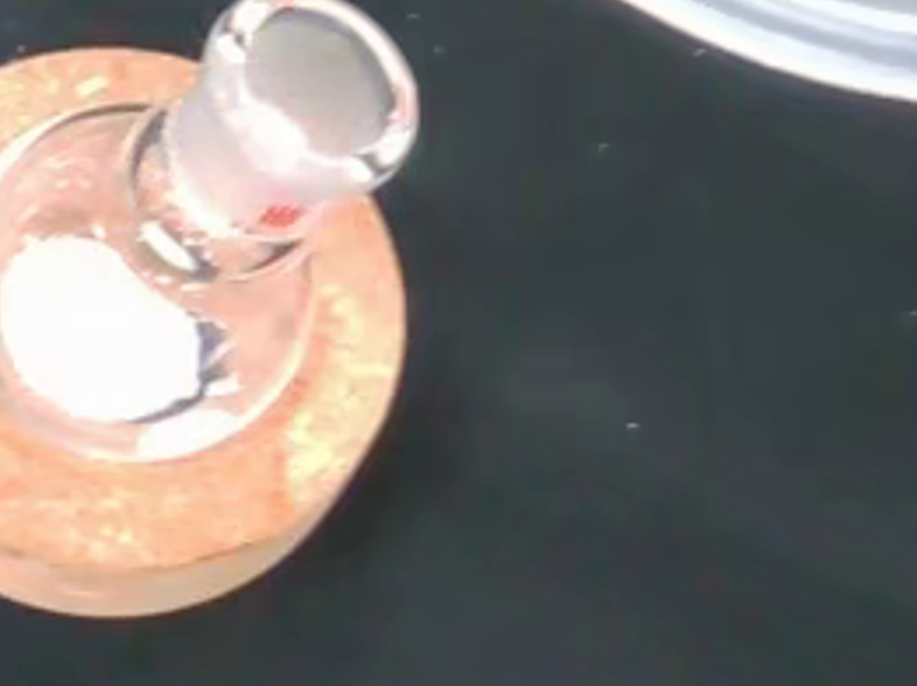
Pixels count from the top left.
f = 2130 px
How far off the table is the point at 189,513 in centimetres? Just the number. 3.2
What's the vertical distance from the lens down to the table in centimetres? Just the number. 31.3
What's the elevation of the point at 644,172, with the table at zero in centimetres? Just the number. 0.0
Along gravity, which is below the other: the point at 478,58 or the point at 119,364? point at 478,58
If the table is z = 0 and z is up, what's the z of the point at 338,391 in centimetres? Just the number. 2.8
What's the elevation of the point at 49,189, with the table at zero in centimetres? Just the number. 4.8
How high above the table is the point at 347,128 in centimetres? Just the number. 8.9
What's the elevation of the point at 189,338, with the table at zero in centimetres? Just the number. 4.3
